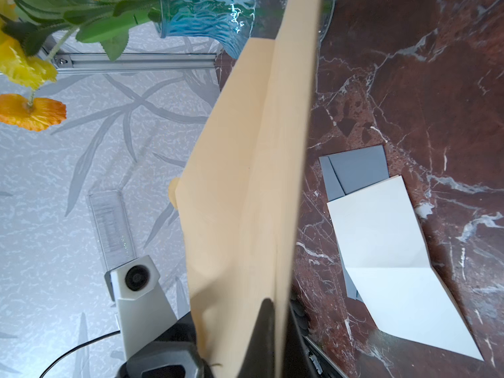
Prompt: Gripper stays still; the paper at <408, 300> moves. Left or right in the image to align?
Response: Left

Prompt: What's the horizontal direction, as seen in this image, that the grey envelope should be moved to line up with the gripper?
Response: Left

